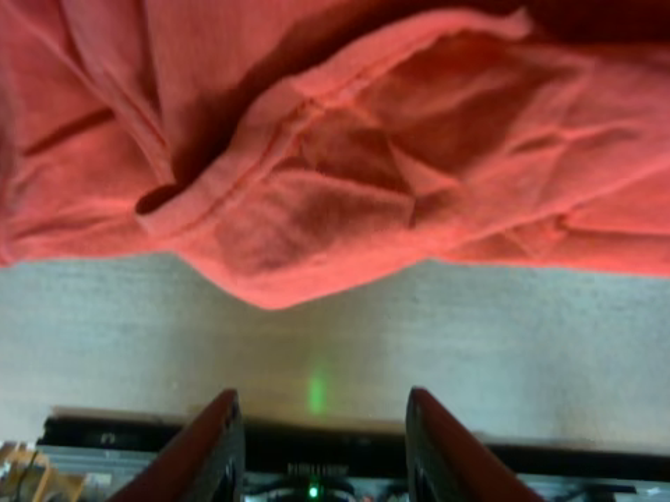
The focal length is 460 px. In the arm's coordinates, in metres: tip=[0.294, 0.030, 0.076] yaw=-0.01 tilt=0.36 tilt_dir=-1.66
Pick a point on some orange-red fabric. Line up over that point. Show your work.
Orange-red fabric: at (316, 141)
Spot straight below the gripper: (331, 248)
Error right in the image ≈ -0.005 m
Error up in the image ≈ 0.026 m
Image right, in the arm's axes = (cos(yaw), sin(yaw)) = (cos(-0.01), sin(-0.01)) = (1.000, -0.010)
Image up, in the arm's axes = (-sin(yaw), cos(yaw)) = (0.010, 1.000)
Move = error right * image right + error up * image up = -0.005 * (1.000, -0.010) + 0.026 * (0.010, 1.000) = (-0.005, 0.026) m
Goal = tip + move = (0.294, 0.030) + (-0.005, 0.026) = (0.289, 0.056) m
Length of the move = sqrt((-0.005)^2 + 0.026^2) = 0.026 m
Already lined up (within 0.02 m)? 0.026 >= 0.02, so no
